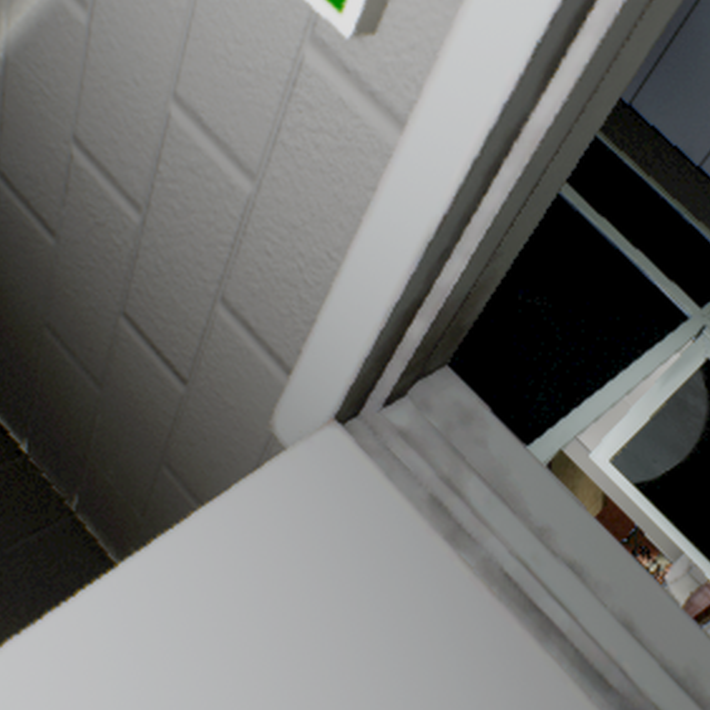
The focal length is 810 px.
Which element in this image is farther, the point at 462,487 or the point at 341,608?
the point at 462,487

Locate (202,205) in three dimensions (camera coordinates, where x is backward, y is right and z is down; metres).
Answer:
(-1.10, -0.18, -0.19)

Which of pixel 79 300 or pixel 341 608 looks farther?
pixel 79 300

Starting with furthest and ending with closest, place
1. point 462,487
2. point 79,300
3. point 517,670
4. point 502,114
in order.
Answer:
point 79,300 > point 462,487 > point 517,670 > point 502,114

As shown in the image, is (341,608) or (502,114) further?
(341,608)

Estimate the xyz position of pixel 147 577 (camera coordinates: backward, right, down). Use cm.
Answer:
(-87, -20, 22)

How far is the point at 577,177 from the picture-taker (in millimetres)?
3707

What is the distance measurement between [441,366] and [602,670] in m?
0.48

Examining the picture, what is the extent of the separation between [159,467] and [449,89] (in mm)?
926

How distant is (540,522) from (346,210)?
491mm

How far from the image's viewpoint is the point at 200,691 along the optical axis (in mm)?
818

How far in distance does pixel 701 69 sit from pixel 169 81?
10.9 feet

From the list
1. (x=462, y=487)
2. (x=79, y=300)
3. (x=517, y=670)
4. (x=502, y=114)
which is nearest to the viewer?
(x=502, y=114)

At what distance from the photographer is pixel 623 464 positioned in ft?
12.5

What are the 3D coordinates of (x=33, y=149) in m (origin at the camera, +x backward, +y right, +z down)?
(-1.35, -0.46, -0.31)

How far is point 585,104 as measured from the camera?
757mm

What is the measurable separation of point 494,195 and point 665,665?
0.64m

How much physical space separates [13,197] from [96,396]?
348 mm

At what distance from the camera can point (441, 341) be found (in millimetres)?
1098

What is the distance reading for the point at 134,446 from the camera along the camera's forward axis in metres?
1.48

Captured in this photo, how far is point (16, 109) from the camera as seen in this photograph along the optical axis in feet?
4.39

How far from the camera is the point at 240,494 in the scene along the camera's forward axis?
93 centimetres

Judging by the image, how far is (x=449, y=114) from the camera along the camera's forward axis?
742mm
